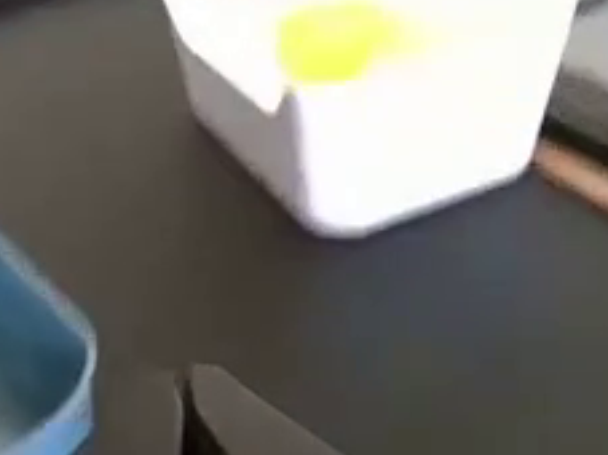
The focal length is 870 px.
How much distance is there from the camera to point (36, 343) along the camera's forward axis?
0.31m

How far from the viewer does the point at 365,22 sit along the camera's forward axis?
536mm

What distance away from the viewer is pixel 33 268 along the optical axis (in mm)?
420

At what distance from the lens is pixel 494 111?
431mm

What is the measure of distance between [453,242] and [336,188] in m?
0.06

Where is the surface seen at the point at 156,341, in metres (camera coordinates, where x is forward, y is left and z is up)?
(0.374, 0.064, -0.049)

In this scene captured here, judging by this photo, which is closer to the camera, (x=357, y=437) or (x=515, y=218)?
(x=357, y=437)

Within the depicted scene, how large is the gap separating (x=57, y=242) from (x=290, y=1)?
0.22 metres

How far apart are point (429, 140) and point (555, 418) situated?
143 mm

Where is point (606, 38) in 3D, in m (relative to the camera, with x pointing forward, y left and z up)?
(2.473, -0.737, 0.475)

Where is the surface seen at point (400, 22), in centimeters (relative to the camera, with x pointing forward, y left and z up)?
(54.0, -5.2, 11.9)

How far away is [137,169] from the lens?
1.599 ft

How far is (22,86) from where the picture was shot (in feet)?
1.92

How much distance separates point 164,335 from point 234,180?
12.2 centimetres

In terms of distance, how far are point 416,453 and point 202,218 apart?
17.4 cm

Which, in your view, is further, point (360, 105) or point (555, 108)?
point (555, 108)

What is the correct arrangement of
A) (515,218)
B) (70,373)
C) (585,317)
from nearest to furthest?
1. (70,373)
2. (585,317)
3. (515,218)

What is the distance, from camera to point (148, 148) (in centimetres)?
50.6

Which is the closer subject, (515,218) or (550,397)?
(550,397)

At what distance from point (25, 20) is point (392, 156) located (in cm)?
39.6

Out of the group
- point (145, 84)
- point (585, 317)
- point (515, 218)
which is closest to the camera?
point (585, 317)

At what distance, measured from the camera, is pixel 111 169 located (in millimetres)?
489

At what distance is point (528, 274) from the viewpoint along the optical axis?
1.329 ft
